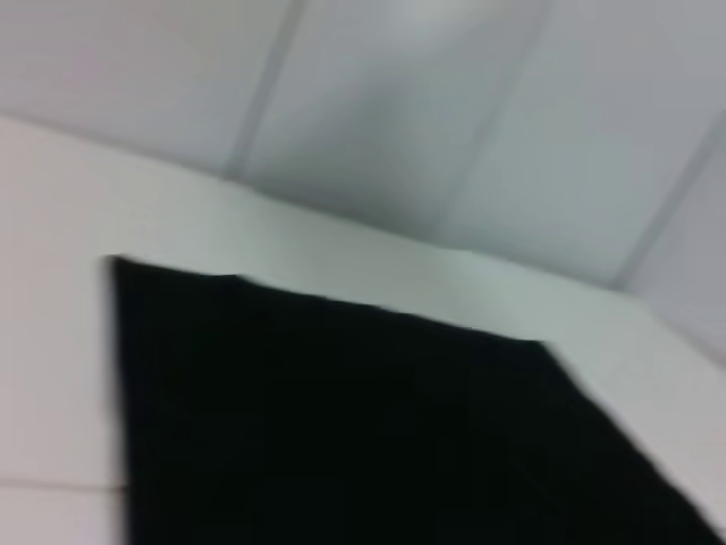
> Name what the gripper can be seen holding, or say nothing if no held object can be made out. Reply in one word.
Nothing
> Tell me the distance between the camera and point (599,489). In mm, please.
602 millimeters
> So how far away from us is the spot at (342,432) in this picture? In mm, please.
519 millimeters
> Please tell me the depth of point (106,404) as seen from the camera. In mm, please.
445 millimeters
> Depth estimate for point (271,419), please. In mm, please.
497 millimeters
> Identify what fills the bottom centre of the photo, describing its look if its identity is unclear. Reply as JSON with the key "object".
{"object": "plain black shape, too dark and blurry to identify"}
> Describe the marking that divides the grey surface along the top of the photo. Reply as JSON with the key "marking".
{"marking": "darker grey straight lines"}
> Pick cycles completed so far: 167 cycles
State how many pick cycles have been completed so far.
167 cycles
